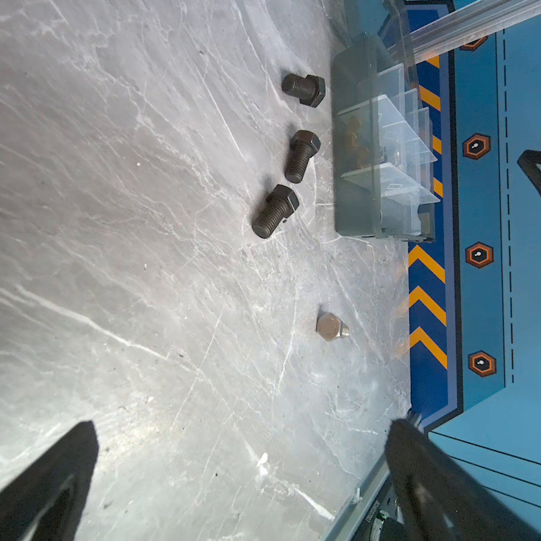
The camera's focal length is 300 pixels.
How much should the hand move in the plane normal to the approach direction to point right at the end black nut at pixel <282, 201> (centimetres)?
Right: 3.4 cm, up: 2.3 cm.
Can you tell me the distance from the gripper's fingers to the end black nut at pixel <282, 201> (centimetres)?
17.7 cm.
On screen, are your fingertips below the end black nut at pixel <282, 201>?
Yes.
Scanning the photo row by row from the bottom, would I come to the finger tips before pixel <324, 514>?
No.
